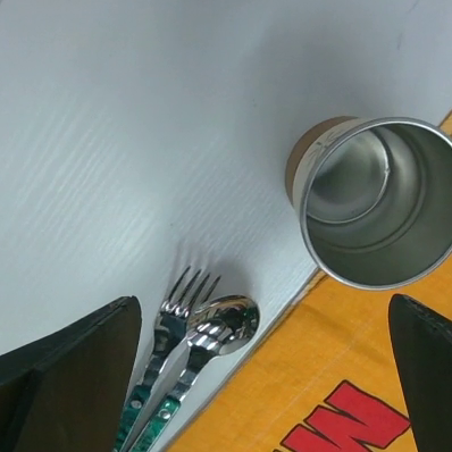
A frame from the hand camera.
If this photo were flipped horizontally, which side of the cup at (385, 199) would the fork at (175, 318) appear on, left or right?
A. right B. left
A.
Would a small move of the gripper to the camera's right take it farther from the cup at (385, 199)?
A. yes B. no
B.
